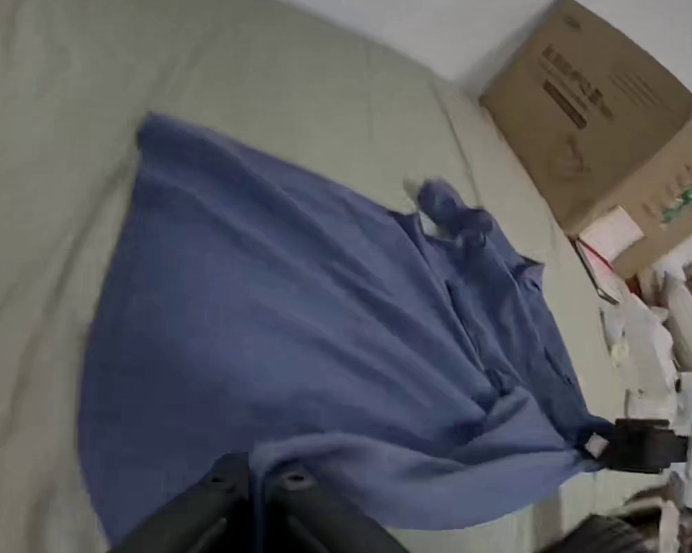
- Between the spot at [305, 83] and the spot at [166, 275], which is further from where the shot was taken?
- the spot at [305, 83]
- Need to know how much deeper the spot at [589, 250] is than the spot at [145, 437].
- about 74.8 cm
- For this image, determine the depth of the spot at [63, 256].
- about 22.6 cm
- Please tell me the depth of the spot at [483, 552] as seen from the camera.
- about 28.5 cm
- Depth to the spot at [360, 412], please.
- about 27.8 cm
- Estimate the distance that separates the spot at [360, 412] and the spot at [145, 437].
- about 15.2 cm
